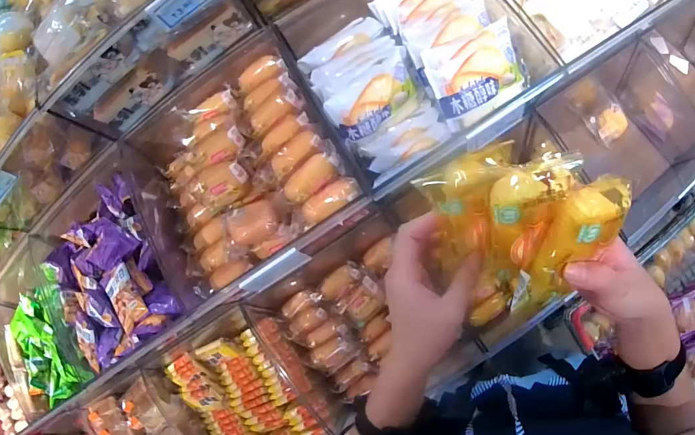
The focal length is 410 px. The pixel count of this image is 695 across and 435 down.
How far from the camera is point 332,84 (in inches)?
20.91

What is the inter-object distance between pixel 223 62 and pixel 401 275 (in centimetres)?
45.9

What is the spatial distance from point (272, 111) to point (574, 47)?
18.15 inches

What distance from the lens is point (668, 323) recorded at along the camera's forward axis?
0.245 meters

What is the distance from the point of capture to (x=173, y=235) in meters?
0.614

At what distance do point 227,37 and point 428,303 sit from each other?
1.512ft

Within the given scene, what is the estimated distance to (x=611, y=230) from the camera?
211 millimetres

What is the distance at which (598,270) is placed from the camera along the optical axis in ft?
0.733

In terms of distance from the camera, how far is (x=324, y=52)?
1.857 ft

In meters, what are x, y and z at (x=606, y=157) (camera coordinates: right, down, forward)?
(0.584, -0.126, 0.785)

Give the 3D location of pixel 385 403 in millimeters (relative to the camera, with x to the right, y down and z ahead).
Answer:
(23, 155, 314)

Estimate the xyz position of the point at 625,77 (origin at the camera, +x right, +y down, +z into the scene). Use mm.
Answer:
(620, -309, 722)

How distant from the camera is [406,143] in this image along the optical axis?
0.580 m

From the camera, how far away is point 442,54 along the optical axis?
19.66 inches

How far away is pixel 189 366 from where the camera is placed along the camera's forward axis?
2.536 feet
